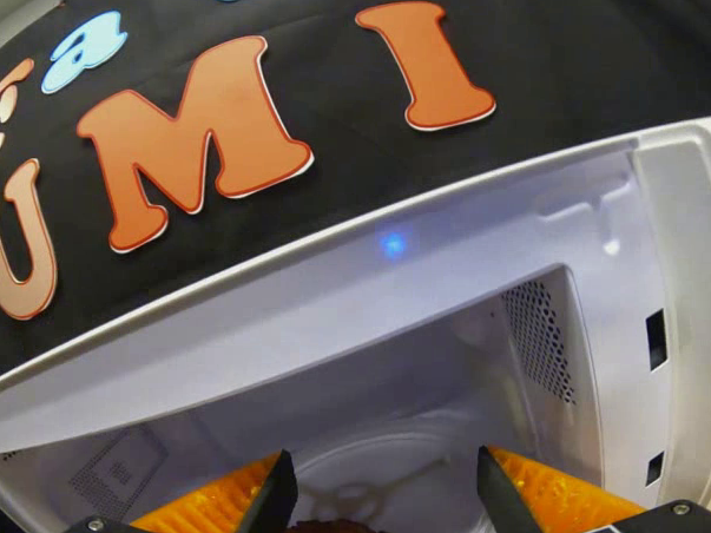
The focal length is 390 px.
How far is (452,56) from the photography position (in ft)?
1.65

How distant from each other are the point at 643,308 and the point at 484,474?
0.09m

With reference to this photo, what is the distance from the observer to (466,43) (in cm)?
50.3

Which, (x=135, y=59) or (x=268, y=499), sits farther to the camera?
(x=135, y=59)

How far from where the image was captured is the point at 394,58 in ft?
1.64

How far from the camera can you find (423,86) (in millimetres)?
504

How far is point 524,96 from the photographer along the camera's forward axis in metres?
0.51

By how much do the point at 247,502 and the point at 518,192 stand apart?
13.0 centimetres

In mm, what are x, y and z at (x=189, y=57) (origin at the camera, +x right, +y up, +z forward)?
(-280, 397, 491)

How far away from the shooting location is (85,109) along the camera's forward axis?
48.8 cm

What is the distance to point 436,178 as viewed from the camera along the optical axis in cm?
50.9

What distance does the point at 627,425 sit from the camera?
0.09 m

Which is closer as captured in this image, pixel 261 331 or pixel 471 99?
pixel 261 331

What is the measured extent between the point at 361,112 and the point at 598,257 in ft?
1.61

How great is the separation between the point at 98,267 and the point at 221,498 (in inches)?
21.82

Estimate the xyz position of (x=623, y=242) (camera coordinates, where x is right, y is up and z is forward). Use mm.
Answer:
(72, 9, 83)

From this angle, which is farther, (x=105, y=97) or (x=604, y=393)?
(x=105, y=97)
